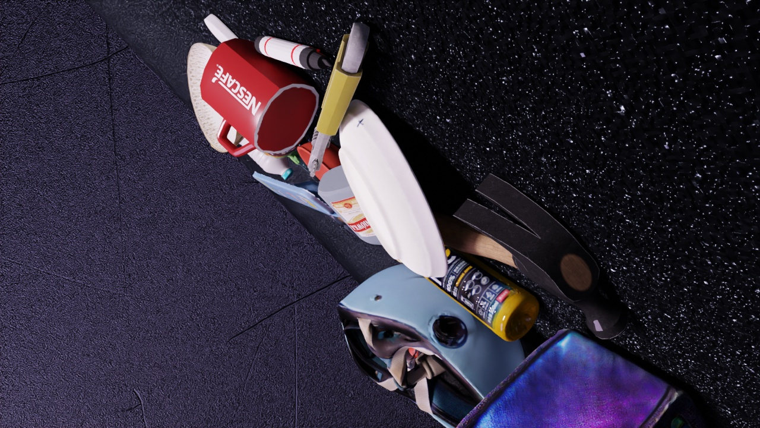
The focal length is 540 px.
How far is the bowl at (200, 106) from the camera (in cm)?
73.3
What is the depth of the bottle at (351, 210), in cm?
67.7
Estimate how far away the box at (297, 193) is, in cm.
87.8
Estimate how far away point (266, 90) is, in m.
0.55
